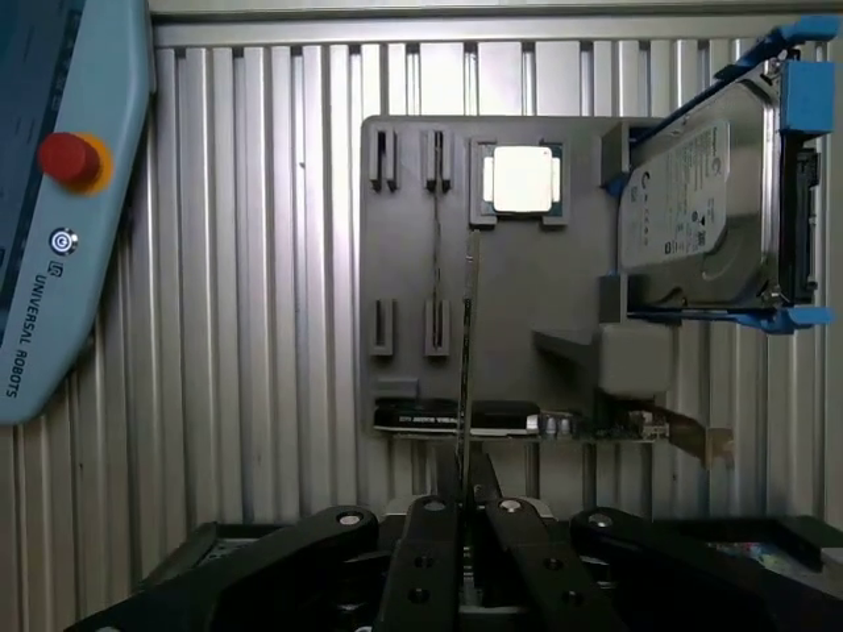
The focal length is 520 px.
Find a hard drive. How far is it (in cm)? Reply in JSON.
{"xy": [715, 236], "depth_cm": 23.3}
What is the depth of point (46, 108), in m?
0.32
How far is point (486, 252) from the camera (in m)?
0.35
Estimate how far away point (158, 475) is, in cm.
36.0
